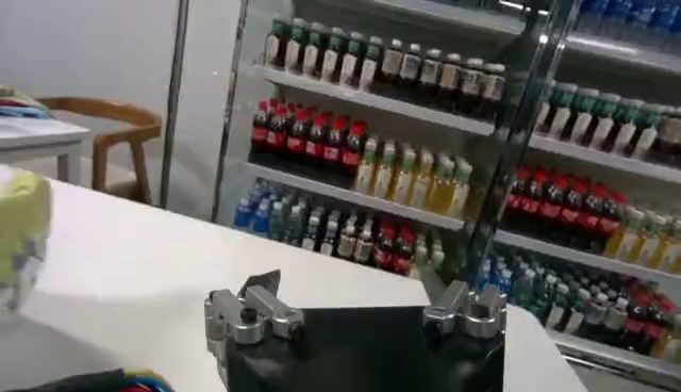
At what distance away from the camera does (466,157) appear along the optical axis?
145.4 cm

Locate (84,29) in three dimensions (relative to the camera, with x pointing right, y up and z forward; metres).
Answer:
(-1.446, 0.962, 1.936)

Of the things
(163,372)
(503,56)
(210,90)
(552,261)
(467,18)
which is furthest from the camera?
(210,90)

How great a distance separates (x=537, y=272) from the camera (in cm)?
136.9

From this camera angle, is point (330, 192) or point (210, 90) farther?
point (210, 90)

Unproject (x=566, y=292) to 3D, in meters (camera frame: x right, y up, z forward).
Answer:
(0.846, -0.340, 1.331)

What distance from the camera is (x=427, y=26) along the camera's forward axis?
138.4 centimetres

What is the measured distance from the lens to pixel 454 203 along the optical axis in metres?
1.312

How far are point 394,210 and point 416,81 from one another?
0.471 m

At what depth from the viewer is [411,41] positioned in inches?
58.38

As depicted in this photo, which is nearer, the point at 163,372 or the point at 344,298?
the point at 163,372

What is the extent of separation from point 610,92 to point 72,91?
8.905 ft

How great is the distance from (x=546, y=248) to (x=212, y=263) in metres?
1.196

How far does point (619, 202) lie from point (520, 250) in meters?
0.391

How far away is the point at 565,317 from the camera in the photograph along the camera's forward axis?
1.366m

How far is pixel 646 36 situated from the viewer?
1.147 m

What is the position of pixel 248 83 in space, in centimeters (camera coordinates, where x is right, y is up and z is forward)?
(-50.7, 62.6, 185.0)

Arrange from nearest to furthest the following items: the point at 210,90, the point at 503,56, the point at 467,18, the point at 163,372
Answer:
the point at 163,372 < the point at 467,18 < the point at 503,56 < the point at 210,90

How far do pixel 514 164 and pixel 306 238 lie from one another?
794mm

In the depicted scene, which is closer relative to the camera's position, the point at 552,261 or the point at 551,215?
the point at 551,215

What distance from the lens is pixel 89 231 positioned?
0.520m

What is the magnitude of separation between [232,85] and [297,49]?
271 mm

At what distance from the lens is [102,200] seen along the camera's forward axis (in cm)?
62.5
